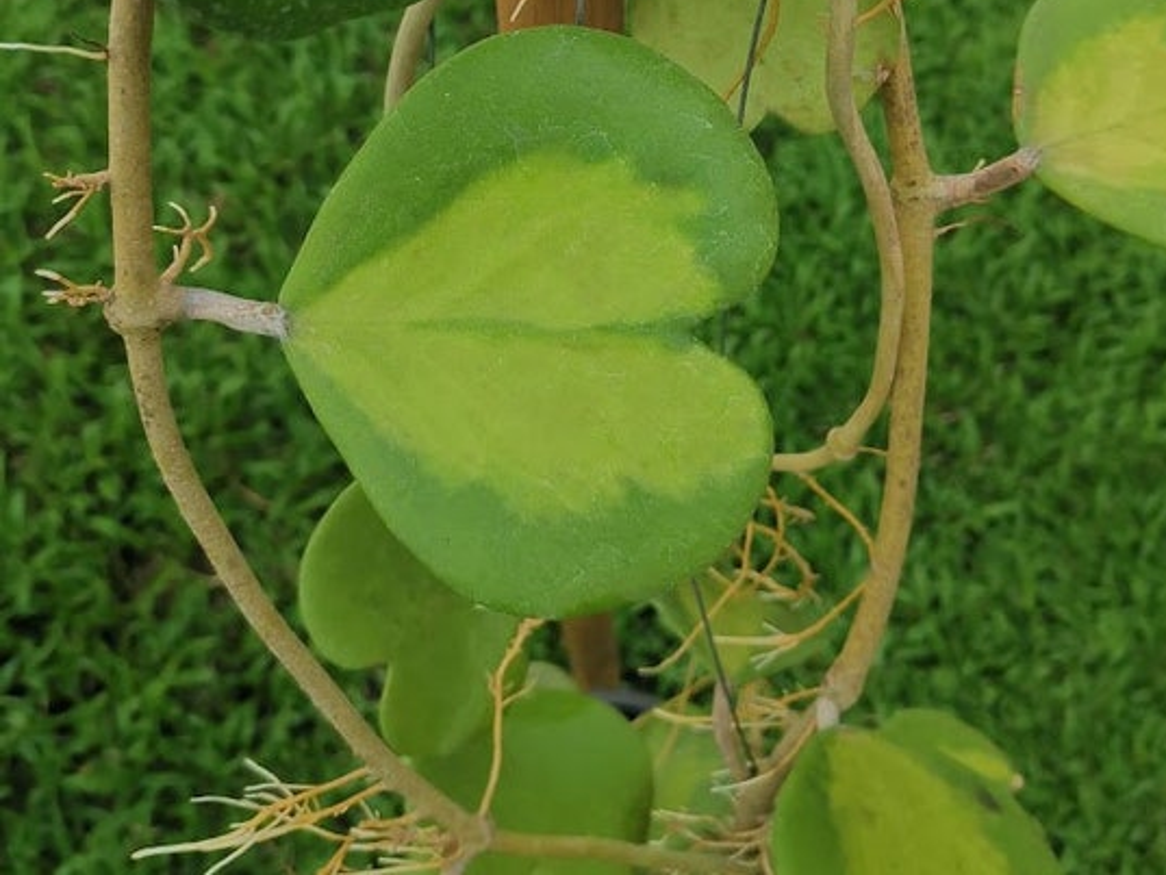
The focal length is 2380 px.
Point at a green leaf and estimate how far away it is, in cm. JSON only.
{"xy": [543, 322], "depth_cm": 25.1}
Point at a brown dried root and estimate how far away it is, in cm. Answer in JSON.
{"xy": [187, 242], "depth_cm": 27.2}
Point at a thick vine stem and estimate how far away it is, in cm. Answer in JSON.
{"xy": [159, 413], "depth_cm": 26.2}
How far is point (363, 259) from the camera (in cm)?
25.5
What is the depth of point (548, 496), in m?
0.244
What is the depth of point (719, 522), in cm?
24.4
